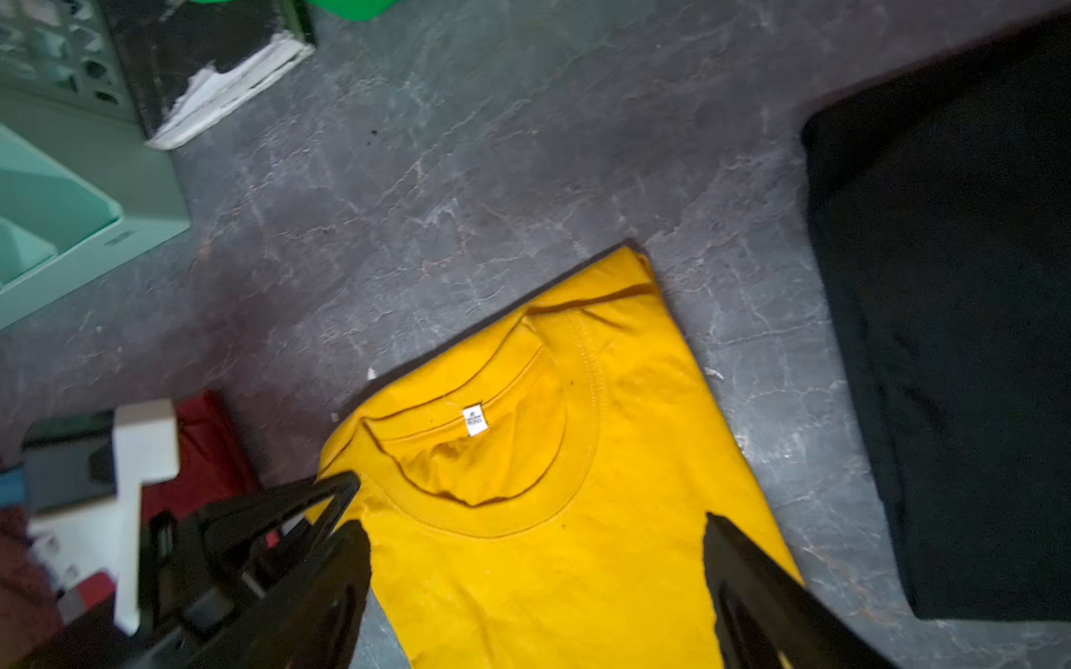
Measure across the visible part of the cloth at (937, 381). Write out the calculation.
Real size ≈ 24.4 cm
Endpoints: (937, 63), (937, 617)
Size in pixels = 617 − 63 = 554 px
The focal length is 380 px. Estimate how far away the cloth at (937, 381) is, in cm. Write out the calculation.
Distance = focal length × real size / size in pixels = 380 × 24.4 / 554 = 16.7 cm
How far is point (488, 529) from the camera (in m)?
0.257
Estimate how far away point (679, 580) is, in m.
0.224
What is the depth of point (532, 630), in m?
0.257
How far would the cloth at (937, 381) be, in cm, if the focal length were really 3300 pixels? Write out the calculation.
Distance = focal length × real size / size in pixels = 3300 × 24.4 / 554 = 145.3 cm
